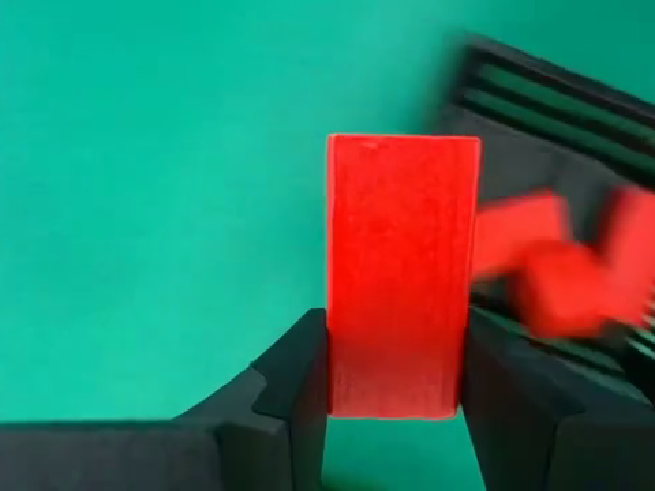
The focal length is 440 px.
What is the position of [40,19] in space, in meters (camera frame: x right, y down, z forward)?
(-0.142, -0.112, 0.228)

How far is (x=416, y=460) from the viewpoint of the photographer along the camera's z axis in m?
0.26

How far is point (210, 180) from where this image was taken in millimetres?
235

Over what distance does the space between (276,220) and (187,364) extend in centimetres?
10.1

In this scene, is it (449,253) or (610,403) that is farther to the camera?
(449,253)

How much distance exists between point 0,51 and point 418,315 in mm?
259

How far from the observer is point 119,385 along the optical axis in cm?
26.8

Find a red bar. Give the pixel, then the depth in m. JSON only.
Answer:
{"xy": [404, 273], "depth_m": 0.088}

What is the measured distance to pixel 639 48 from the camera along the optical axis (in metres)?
0.20

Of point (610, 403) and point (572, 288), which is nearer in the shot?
point (610, 403)

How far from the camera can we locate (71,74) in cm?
23.2

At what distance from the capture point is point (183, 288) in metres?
0.25

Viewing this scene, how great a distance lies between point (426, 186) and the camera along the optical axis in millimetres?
84

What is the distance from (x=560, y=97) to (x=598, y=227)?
0.243 ft

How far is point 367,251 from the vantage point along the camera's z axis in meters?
0.09

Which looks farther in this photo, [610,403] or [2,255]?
[2,255]

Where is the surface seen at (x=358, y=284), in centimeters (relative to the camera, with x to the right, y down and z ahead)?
(0.6, 0.8, 8.9)

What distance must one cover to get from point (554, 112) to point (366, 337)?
15.3 centimetres
